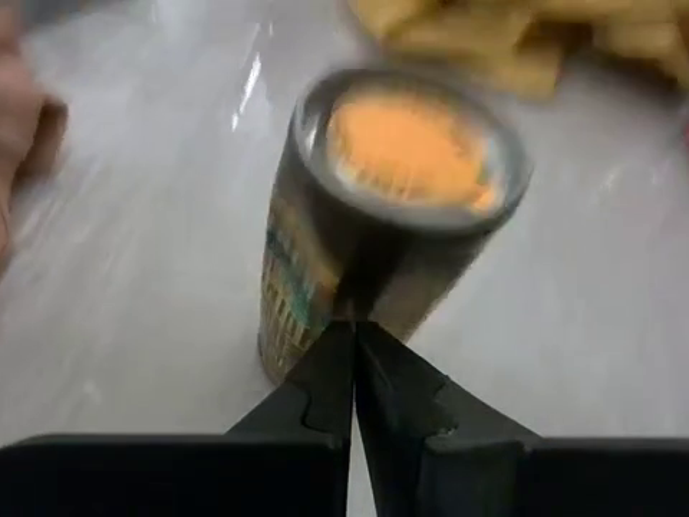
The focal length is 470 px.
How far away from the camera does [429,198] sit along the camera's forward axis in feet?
0.29

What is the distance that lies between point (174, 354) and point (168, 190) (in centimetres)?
7.9

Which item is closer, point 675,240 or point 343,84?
point 343,84

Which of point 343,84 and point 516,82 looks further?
point 516,82

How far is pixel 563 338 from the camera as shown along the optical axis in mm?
202

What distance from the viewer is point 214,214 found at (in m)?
0.20

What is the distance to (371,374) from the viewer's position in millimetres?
83

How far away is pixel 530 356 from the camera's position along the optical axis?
0.636ft

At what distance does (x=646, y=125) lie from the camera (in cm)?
30.7

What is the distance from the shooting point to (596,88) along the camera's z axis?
12.60 inches

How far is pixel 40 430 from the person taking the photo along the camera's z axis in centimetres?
14.1

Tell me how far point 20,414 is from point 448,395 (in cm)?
14.4

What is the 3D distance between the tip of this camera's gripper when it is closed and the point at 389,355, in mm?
25

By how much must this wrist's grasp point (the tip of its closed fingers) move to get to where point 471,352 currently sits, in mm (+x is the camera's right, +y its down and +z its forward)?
(48, 18, 80)

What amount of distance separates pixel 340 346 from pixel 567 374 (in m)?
0.14

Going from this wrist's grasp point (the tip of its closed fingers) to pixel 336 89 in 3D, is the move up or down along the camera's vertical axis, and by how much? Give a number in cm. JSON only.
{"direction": "up", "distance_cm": 5.7}

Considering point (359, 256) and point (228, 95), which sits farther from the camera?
point (228, 95)

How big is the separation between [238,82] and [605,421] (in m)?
0.24

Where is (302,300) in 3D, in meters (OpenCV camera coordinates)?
(-0.010, 0.010, 0.110)

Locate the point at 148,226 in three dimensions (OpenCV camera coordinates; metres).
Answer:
(-0.083, -0.014, 0.191)

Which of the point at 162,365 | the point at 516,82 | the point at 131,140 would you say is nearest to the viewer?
the point at 162,365

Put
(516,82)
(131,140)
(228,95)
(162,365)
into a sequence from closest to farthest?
(162,365) → (131,140) → (228,95) → (516,82)

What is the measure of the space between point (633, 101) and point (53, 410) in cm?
36.9

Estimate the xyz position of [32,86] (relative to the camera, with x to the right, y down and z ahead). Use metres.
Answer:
(-0.125, -0.069, 0.176)

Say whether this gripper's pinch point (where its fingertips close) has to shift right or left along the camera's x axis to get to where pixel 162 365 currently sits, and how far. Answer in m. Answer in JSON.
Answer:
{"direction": "left", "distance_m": 0.067}

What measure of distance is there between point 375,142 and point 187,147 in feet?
0.50

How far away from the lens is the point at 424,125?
0.331 feet
